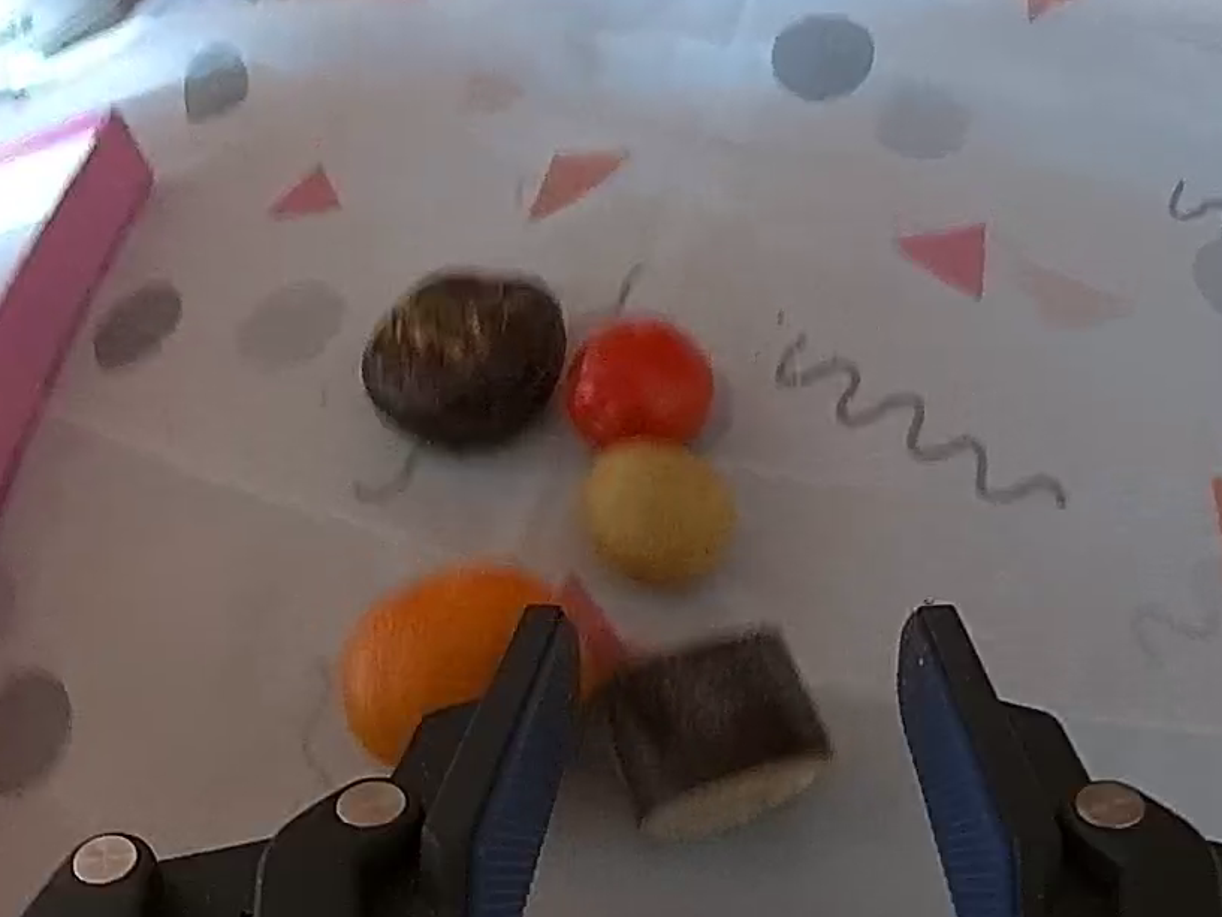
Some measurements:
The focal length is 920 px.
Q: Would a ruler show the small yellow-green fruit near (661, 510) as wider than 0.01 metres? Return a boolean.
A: true
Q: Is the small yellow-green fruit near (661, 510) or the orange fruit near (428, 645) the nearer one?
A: orange fruit
